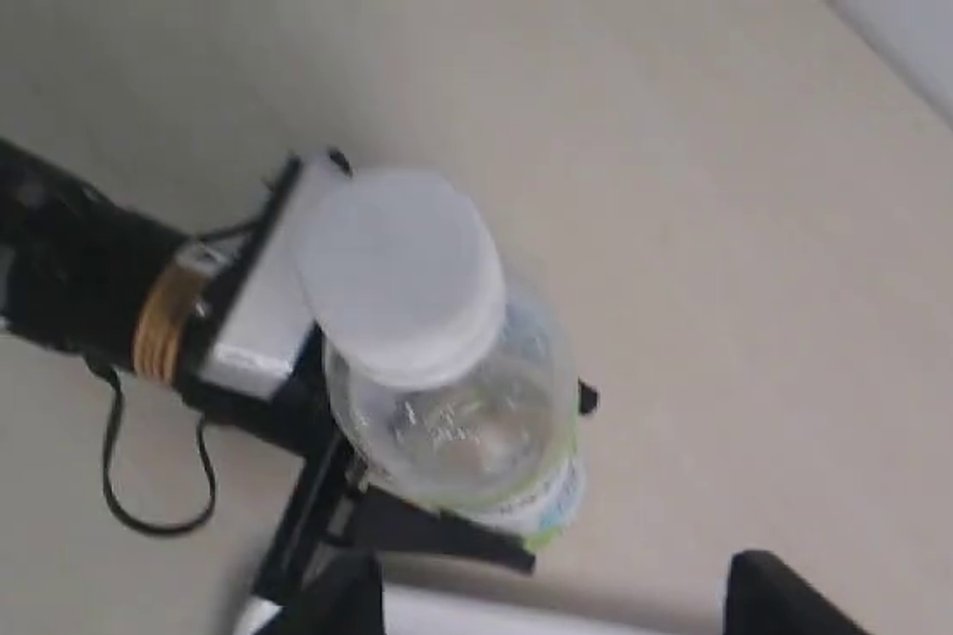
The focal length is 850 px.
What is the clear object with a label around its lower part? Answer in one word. Bottle
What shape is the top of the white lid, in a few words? Round and flat
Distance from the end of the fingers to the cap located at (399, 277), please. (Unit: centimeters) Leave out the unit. 7.4
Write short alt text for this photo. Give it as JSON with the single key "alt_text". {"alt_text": "A blurry view of a clear bottle with a white lid beside a black robotic gripper, over a pale surface."}
